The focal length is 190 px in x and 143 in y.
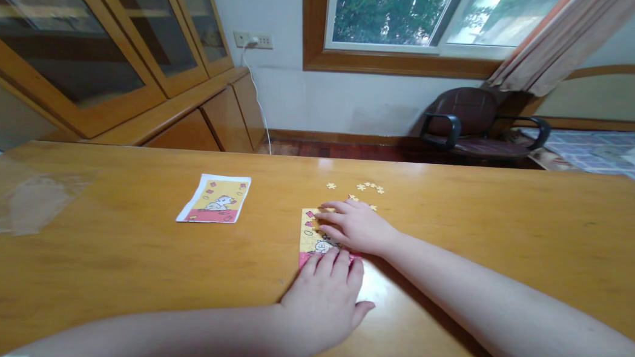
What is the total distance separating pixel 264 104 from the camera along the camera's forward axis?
5.155 feet

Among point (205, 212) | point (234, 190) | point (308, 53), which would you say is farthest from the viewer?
point (308, 53)

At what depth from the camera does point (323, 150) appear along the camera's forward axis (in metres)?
1.85

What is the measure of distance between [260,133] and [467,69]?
5.294 feet

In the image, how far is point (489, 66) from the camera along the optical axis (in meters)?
1.34

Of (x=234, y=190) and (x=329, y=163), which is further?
(x=329, y=163)

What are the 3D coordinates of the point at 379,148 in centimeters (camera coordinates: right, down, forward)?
(61.0, -39.9, 191.5)

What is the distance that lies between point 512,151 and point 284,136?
1.68 meters

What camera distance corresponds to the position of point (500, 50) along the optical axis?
124.5 centimetres

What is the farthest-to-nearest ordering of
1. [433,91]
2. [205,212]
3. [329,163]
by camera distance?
[433,91], [329,163], [205,212]

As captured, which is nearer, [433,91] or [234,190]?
[234,190]

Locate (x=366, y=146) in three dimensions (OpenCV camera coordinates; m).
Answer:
(0.490, -0.425, 1.938)

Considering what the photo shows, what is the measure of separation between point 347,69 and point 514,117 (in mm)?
1327

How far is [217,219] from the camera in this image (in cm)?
34.6

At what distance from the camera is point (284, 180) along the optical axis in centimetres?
44.3

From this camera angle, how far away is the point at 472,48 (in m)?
1.27

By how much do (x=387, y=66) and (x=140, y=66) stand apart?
139.6cm

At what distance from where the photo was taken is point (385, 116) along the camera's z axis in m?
1.63

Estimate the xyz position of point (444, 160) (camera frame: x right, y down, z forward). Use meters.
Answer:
(1.077, -0.203, 1.652)

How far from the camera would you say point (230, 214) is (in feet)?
1.18

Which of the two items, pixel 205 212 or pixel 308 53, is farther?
pixel 308 53

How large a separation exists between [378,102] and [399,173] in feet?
4.45

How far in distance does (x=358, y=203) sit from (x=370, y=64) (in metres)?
1.51
